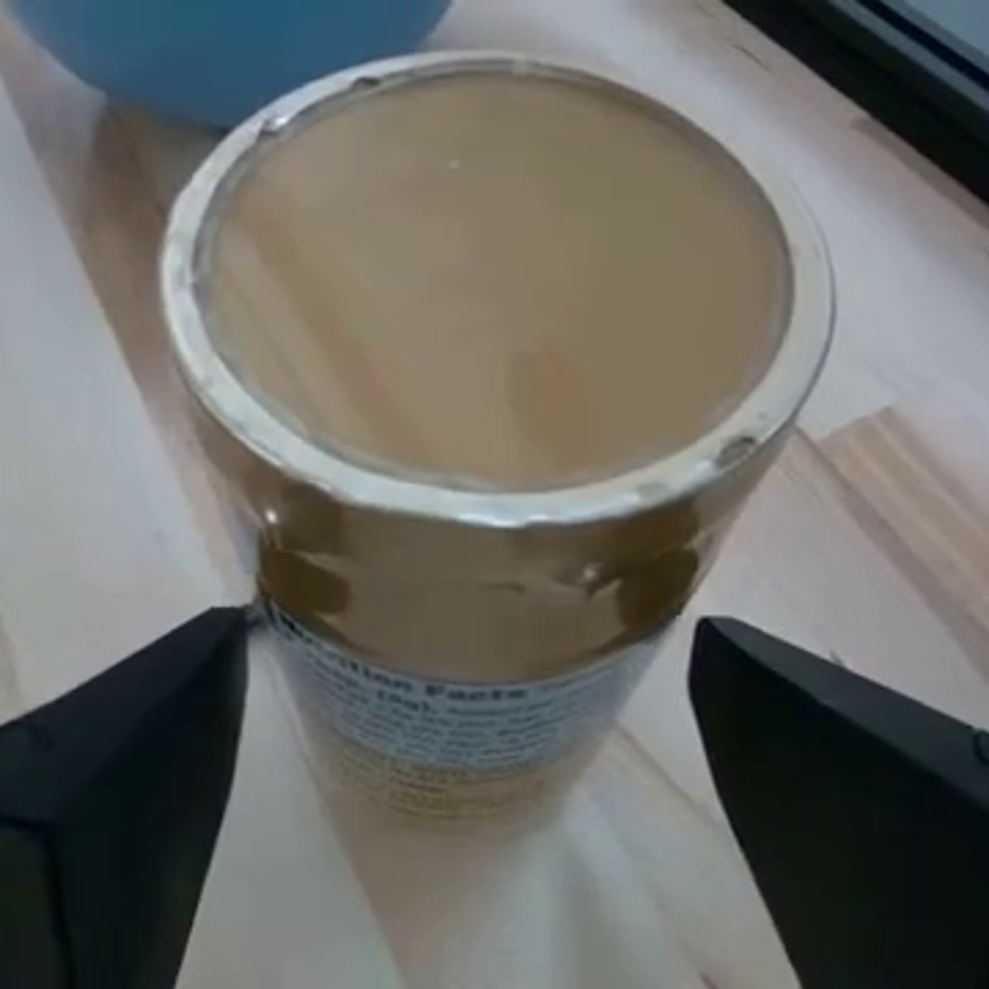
Q1. how much further does the gripper need to advance to be level with the blue bowl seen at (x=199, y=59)
A1. about 0.141m

Q2. How much space is there between your fingertips and the tan cup?
A2. about 0.044m

Q3. How much do the fingers need to go left or right to get in line with the blue bowl?
A3. left 0.057m

